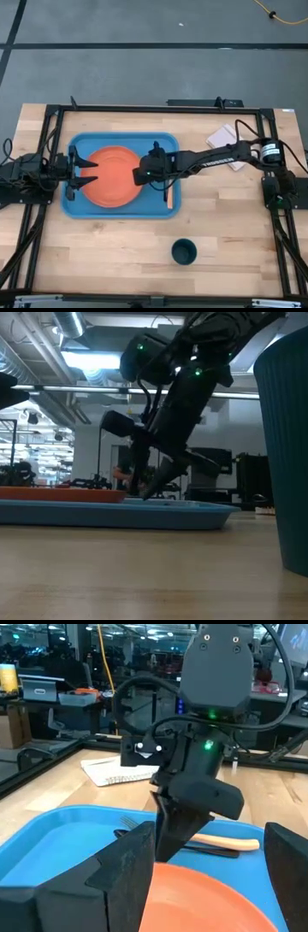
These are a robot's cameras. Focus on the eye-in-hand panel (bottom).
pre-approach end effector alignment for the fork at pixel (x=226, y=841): 2.0 in to the right, 6.3 in down
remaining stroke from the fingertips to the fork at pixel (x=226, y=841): 10.1 in
